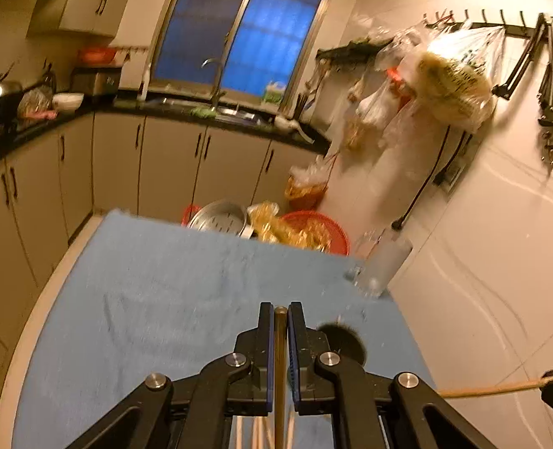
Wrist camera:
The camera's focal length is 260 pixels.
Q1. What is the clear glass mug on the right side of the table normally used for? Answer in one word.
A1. Drinking

Q2. More than 2500mm between the camera and the red basket @ <319, 231>?
A2. no

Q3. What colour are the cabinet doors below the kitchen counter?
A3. Beige or cream

Q4. Depth estimate for the metal basin @ <221, 217>, please.
A4. Maybe 959mm.

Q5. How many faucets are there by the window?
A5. There is one faucet by the window.

